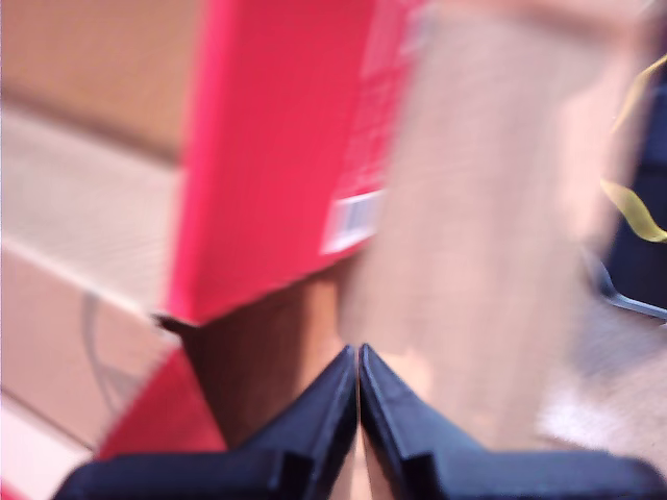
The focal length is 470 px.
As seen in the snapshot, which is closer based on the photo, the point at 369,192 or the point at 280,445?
the point at 280,445

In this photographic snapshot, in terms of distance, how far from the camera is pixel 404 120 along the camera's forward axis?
0.635 ft

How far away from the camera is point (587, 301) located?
6.96 inches

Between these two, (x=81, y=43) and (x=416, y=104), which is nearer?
(x=416, y=104)

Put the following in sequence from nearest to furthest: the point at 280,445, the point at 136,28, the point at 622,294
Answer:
the point at 280,445 → the point at 622,294 → the point at 136,28

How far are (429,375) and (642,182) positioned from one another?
11.0 cm

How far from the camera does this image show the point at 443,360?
0.202m

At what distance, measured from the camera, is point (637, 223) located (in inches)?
6.55

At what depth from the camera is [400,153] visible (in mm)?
196

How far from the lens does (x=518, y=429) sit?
194 mm

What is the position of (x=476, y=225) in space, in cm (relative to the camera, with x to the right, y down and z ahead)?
(5.2, -1.4, 18.8)

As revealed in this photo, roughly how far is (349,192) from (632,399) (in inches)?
5.35

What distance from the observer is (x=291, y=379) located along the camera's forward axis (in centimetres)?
23.3

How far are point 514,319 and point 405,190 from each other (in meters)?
0.068

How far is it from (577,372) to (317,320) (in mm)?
111

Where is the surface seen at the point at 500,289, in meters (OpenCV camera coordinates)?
(0.062, 0.012, 0.188)

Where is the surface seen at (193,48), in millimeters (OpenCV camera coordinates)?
(-71, -99, 222)

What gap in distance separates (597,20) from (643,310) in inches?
4.07

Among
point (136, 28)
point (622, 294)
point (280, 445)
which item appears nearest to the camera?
point (280, 445)

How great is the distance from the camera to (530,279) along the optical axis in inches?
7.22

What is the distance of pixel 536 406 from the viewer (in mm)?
190

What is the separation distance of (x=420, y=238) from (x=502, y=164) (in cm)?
4.3
